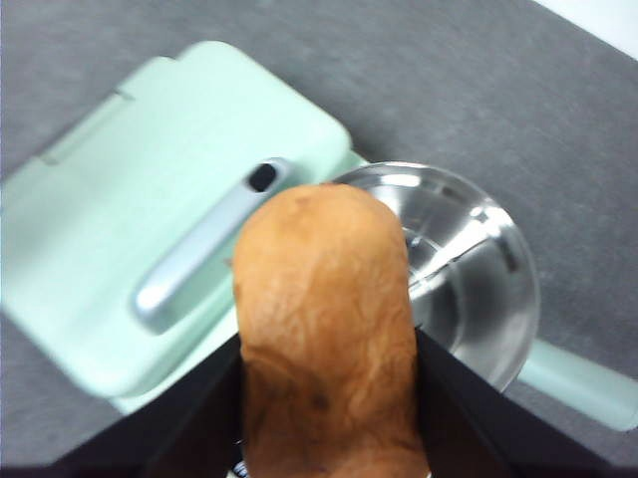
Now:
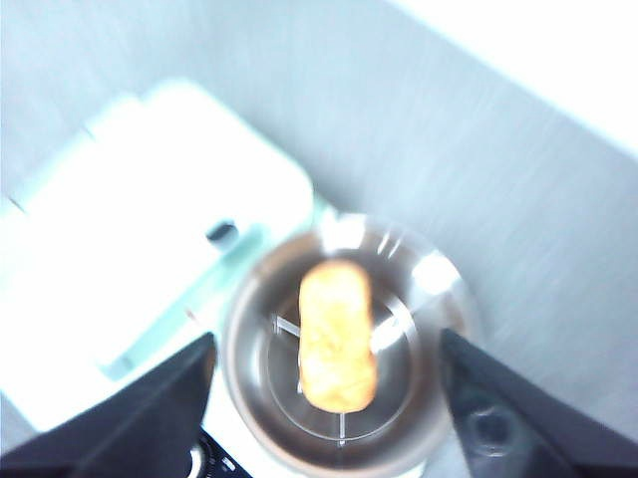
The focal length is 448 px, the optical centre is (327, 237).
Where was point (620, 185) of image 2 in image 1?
out of view
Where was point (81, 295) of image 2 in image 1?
[128, 252]
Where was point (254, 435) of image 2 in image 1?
hidden
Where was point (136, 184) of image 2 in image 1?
[174, 140]
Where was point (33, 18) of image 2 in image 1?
out of view
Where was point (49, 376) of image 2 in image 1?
[103, 333]
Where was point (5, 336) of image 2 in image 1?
[55, 294]
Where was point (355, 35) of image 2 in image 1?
out of view
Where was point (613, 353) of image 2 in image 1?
out of view
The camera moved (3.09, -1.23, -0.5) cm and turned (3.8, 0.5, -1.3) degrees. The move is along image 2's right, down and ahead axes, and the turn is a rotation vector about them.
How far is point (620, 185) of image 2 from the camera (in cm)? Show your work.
In image 1: out of view, so can't triangulate
Depth ~ 47.5 cm
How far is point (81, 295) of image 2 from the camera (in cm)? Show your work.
In image 1: (128, 252)
Lens distortion: small
Without the rotation = (128, 252) rotated by (-3.8, -0.5, 1.3) degrees = (122, 277)
Shift in x = 122 - 81 = 41 px
Pixels from centre = 122 - 327 = -205 px
Depth = (focal length * move right - pixels from centre * move ahead) / shift = (448 * 3.09 - (-205) * (-0.5)) / 41 = (1384.32 - 102.5) / 41 = 1281.82 / 41 = 31.3 cm
